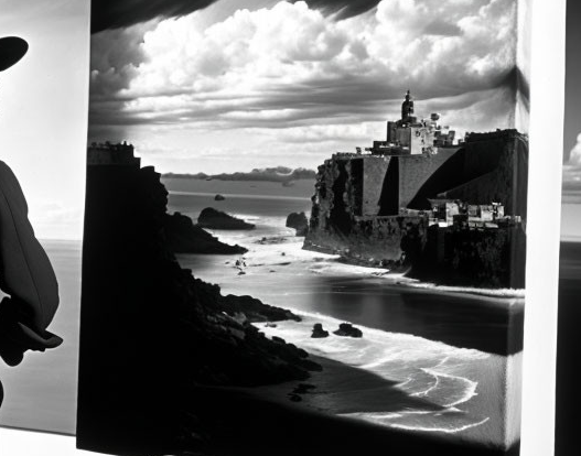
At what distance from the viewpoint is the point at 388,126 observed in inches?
152

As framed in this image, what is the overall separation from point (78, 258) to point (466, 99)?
71.5 inches

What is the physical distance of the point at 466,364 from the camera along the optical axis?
3.72 metres

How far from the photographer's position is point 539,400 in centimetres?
391

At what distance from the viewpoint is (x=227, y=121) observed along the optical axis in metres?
4.19

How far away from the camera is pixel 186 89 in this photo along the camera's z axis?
424 centimetres

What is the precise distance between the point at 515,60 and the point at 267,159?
976 mm

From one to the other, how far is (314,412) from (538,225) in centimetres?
99

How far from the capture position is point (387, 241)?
3.91 metres

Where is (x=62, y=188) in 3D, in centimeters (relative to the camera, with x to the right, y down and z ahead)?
(-95, -16, 470)

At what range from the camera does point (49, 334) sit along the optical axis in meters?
2.86

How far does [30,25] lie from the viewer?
15.6 feet

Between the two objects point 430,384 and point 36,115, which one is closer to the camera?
point 430,384

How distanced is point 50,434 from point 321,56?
6.48 ft

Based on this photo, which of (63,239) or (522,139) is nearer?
(522,139)

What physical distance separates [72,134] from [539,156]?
1.92m

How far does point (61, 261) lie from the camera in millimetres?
4693

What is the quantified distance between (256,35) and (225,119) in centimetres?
34

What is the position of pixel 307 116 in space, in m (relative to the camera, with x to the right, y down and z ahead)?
(0.06, -0.39, 4.01)

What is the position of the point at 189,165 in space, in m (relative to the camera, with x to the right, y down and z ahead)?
(-0.38, -0.23, 4.26)

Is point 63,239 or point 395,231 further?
point 63,239
